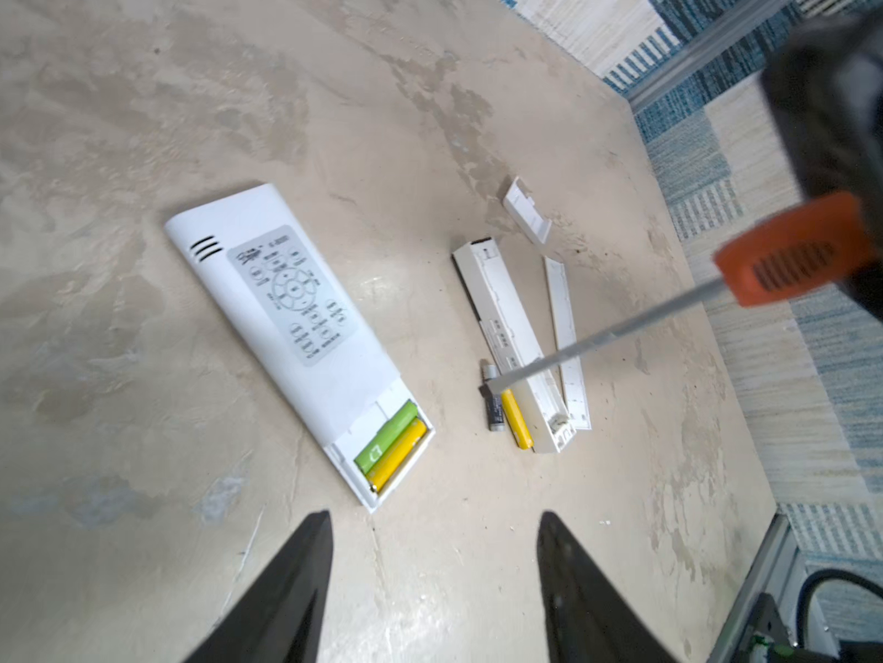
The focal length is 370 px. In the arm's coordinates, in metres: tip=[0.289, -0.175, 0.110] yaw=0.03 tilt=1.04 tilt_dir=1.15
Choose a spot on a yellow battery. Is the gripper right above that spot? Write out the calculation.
Yellow battery: pixel (388, 463)
Spot straight below the gripper: (295, 521)
Gap right in the picture ≈ 0.038 m
Gap up in the picture ≈ 0.023 m
Picture right, in the arm's axes = (cos(yaw), sin(yaw)) = (cos(0.03), sin(0.03)) = (1.000, 0.030)
Picture up, in the arm's axes = (-sin(yaw), cos(yaw)) = (-0.030, 1.000)
Move = gap right × picture right + gap up × picture up = 0.038 × (1.000, 0.030) + 0.023 × (-0.030, 1.000) = (0.037, 0.024) m
New position = tip + move = (0.289, -0.175) + (0.037, 0.024) = (0.326, -0.151) m
Distance to move = √(0.037² + 0.024²) = 0.044 m
Lined up (within 0.02 m)? 0.044 ≥ 0.02, so no
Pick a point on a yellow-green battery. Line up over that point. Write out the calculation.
Yellow-green battery: pixel (403, 417)
Spot straight below the gripper: (295, 521)
Gap right in the picture ≈ 0.045 m
Gap up in the picture ≈ 0.045 m
Picture right, in the arm's axes = (cos(yaw), sin(yaw)) = (cos(0.03), sin(0.03)) = (1.000, 0.030)
Picture up, in the arm's axes = (-sin(yaw), cos(yaw)) = (-0.030, 1.000)
Move = gap right × picture right + gap up × picture up = 0.045 × (1.000, 0.030) + 0.045 × (-0.030, 1.000) = (0.044, 0.046) m
New position = tip + move = (0.289, -0.175) + (0.044, 0.046) = (0.333, -0.129) m
Distance to move = √(0.044² + 0.046²) = 0.064 m
Already lined up (within 0.02 m)? 0.064 ≥ 0.02, so no
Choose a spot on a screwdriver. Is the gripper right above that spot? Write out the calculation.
Screwdriver: pixel (808, 247)
Spot straight below the gripper: (295, 521)
Gap right in the picture ≈ 0.069 m
Gap up in the picture ≈ 0.065 m
Picture right, in the arm's axes = (cos(yaw), sin(yaw)) = (cos(0.03), sin(0.03)) = (1.000, 0.030)
Picture up, in the arm's axes = (-sin(yaw), cos(yaw)) = (-0.030, 1.000)
Move = gap right × picture right + gap up × picture up = 0.069 × (1.000, 0.030) + 0.065 × (-0.030, 1.000) = (0.067, 0.067) m
New position = tip + move = (0.289, -0.175) + (0.067, 0.067) = (0.356, -0.108) m
Distance to move = √(0.067² + 0.067²) = 0.095 m
Lined up (within 0.02 m)? 0.095 ≥ 0.02, so no
